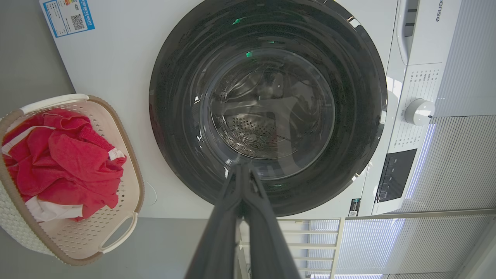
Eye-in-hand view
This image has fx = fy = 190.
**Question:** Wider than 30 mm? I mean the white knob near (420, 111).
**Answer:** Yep.

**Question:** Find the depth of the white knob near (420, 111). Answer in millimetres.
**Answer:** 337 mm from the camera.

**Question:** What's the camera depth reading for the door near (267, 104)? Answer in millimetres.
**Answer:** Close to 409 mm.

